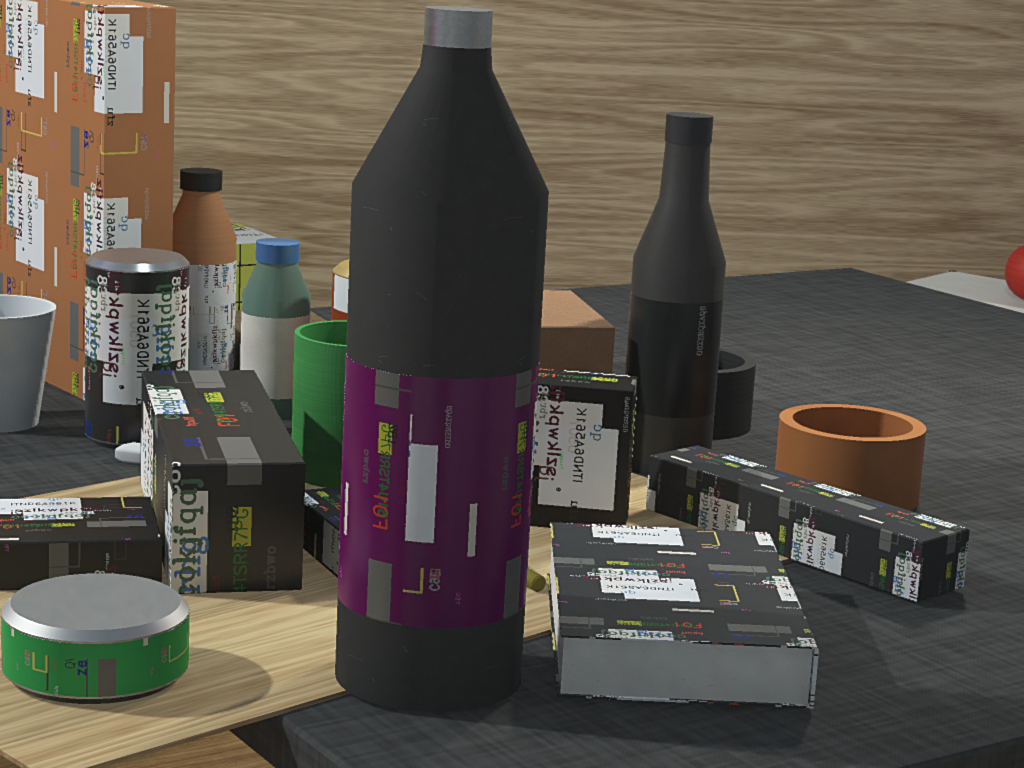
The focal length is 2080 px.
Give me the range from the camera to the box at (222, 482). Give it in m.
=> About 1.07 m from the camera.
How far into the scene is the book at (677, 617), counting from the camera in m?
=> Around 0.99 m.
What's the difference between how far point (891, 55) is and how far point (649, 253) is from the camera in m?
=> Roughly 2.40 m.
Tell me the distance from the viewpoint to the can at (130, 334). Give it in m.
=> About 1.32 m from the camera.
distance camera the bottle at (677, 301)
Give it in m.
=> Roughly 1.32 m.
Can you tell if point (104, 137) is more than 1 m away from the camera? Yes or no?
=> Yes
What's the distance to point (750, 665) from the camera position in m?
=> It's about 0.97 m away.
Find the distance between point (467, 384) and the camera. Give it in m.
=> About 0.91 m.
